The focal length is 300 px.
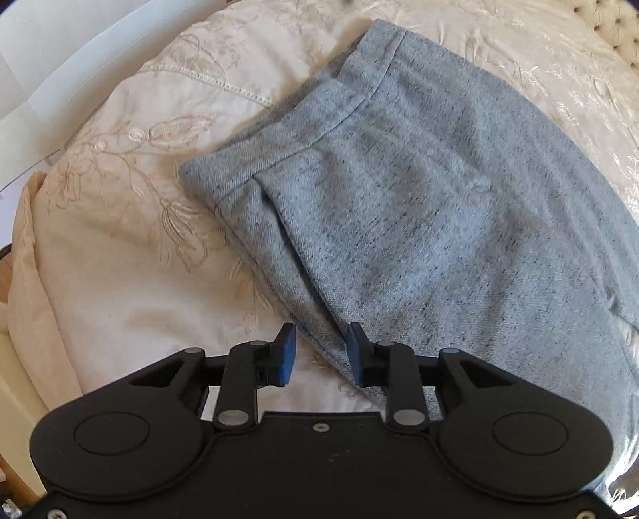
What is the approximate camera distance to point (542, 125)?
26.2 centimetres

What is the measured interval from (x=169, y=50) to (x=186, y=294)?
0.905 feet

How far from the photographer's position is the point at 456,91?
0.822 feet

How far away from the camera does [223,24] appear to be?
0.830 feet

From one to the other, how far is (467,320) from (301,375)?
12.0 centimetres

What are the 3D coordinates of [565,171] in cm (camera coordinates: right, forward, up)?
(29.1, 25.8, 10.7)

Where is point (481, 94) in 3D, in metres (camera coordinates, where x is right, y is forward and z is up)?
(0.173, 0.255, 0.181)

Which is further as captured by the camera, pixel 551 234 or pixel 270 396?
pixel 551 234

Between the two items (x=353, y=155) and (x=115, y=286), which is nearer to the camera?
(x=115, y=286)

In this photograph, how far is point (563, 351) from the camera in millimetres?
193

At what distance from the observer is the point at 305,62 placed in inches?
9.98

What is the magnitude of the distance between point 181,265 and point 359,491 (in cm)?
17.3

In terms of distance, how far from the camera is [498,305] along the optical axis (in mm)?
197

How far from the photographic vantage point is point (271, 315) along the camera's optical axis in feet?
0.58

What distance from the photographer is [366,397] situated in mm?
172

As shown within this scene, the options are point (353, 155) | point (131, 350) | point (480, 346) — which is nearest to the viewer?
point (131, 350)

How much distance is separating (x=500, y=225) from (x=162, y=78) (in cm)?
34.1

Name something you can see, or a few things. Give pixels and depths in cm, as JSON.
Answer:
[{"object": "pants", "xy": [419, 191], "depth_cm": 21.5}]
